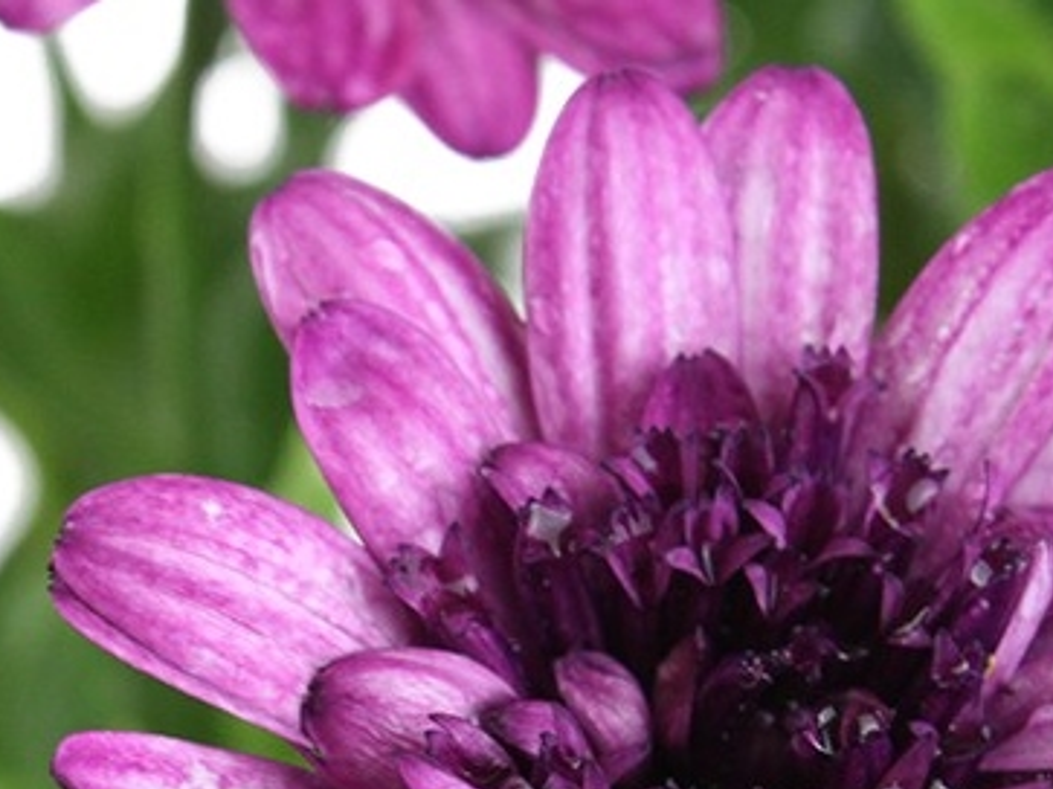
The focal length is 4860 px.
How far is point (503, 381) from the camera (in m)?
0.18
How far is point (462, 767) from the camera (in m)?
0.17
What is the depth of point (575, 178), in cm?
17.2
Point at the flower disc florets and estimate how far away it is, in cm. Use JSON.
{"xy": [746, 709], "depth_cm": 17.3}
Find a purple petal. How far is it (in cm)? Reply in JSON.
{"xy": [622, 259], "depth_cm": 17.3}
